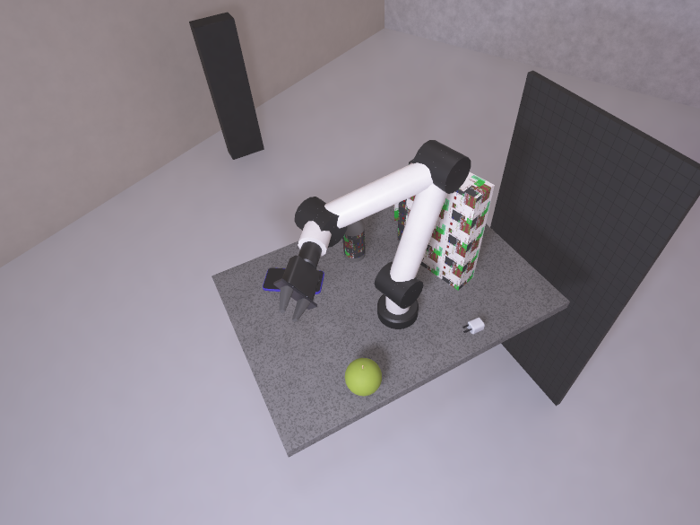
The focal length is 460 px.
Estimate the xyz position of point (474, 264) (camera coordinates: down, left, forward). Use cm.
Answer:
(0.4, -30.9, 113.8)

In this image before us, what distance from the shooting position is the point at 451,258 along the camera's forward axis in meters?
1.105

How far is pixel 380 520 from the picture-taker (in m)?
1.607

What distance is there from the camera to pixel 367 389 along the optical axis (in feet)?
3.089

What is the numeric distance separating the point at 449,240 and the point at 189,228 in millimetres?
1968

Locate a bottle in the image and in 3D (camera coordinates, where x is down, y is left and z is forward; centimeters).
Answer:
(354,241), at (-5.3, -1.2, 118.4)

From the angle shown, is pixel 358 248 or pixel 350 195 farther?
pixel 358 248

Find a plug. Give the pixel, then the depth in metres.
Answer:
(474, 326), 1.057 metres

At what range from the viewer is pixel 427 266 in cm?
120.2

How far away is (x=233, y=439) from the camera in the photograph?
182.5 centimetres

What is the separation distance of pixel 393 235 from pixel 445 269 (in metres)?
0.213

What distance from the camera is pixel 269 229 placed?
8.572ft

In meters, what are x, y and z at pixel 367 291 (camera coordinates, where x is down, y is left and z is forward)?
(0.073, -0.044, 1.174)

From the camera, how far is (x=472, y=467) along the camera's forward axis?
170.6 cm

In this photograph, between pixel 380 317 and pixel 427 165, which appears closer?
pixel 427 165

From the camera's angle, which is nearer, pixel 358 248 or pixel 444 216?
pixel 444 216

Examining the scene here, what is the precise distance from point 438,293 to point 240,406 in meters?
1.146

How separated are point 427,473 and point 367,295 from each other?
913 millimetres

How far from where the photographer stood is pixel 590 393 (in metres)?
1.869
